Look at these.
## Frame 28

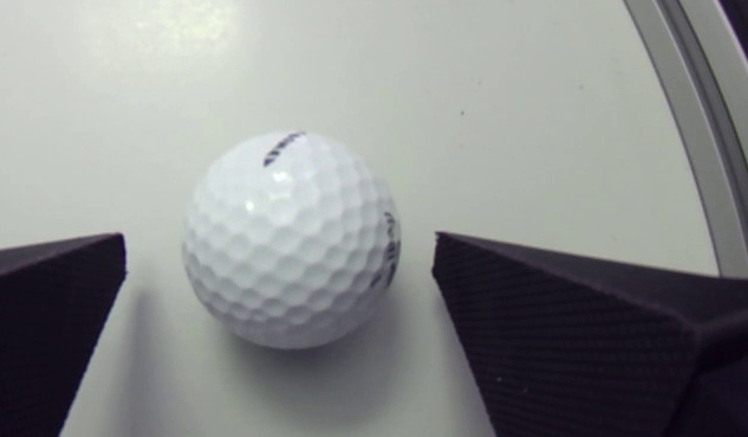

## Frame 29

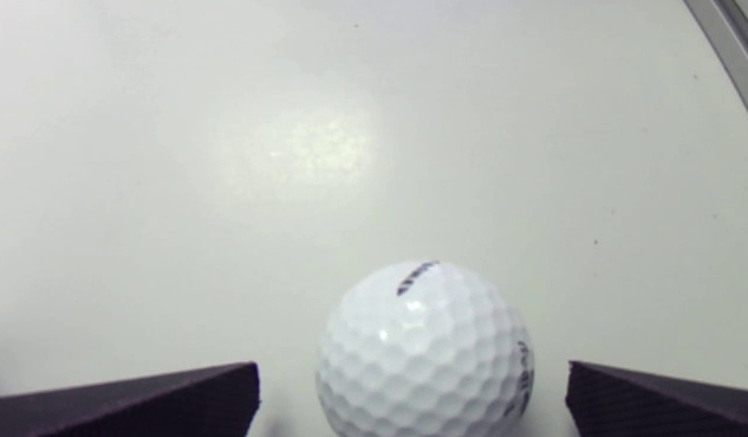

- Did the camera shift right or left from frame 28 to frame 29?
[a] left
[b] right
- a
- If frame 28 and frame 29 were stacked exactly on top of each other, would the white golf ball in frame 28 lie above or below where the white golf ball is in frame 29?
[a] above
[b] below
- a
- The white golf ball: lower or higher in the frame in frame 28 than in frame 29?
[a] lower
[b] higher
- b
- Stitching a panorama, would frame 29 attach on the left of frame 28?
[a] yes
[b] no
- a
